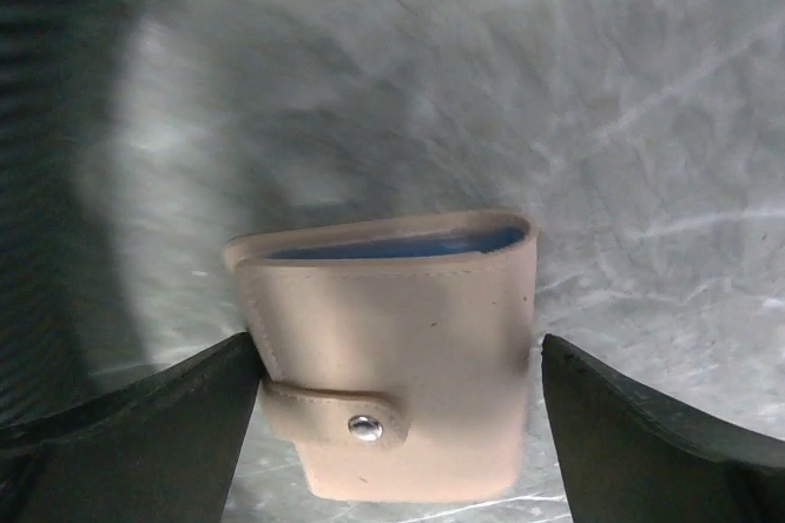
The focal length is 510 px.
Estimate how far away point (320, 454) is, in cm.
15.4
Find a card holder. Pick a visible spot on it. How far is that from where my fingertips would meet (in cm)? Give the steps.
Where the fingertips would meet: pixel (398, 343), depth: about 14.9 cm
Card holder: pixel (388, 303), depth: about 12.2 cm
Forward = object depth - fingertip depth = 12.2 - 14.9 = -2.7 cm
Right of the fingertips: about -0.1 cm
Down from the fingertips: about -1.3 cm
Distance = sqrt(forward^2 + right^2 + down^2) = sqrt((-2.7)^2 + (-0.1)^2 + (-1.3)^2) = 3.0 cm
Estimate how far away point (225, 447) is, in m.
0.123
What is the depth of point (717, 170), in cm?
12.9
